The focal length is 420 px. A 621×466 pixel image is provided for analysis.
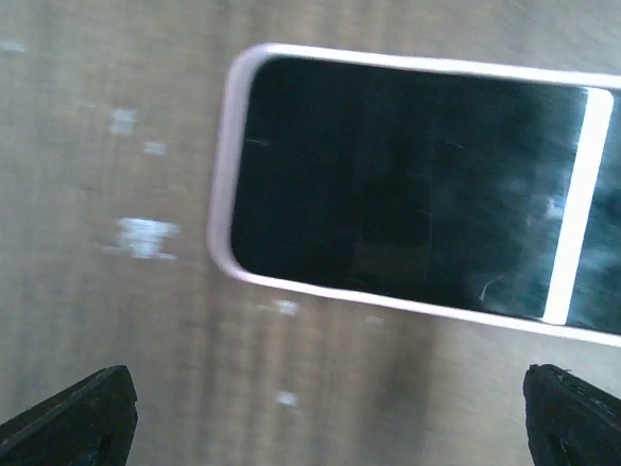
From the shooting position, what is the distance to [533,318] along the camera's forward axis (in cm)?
13.0

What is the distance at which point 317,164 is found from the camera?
5.46 inches

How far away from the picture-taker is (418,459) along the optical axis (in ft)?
0.456

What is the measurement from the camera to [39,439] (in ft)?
0.216

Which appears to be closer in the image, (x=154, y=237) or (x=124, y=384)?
(x=124, y=384)

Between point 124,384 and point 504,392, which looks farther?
point 504,392

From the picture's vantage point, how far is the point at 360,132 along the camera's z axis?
0.136m

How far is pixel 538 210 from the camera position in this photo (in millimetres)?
127

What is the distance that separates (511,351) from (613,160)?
67 millimetres

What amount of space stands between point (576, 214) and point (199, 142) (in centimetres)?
12.8

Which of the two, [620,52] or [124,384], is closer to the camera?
[124,384]

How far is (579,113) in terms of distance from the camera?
0.411 feet

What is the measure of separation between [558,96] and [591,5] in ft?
0.096

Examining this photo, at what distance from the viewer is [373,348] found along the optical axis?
0.460 ft

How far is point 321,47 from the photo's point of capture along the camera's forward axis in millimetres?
139

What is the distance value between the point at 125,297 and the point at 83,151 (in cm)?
5.6

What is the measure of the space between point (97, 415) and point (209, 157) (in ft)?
0.300

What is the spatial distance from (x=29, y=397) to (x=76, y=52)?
13.3 centimetres

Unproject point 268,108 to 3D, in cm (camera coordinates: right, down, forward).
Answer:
(-1.4, -4.2, 14.1)

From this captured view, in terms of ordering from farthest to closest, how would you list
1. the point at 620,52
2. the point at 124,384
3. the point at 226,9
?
the point at 226,9 → the point at 620,52 → the point at 124,384

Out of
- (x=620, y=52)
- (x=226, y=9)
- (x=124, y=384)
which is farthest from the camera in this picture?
(x=226, y=9)

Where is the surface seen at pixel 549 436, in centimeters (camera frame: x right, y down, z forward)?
(4.8, 4.1, 8.1)

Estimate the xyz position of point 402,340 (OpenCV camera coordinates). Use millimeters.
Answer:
(31, 36, 138)
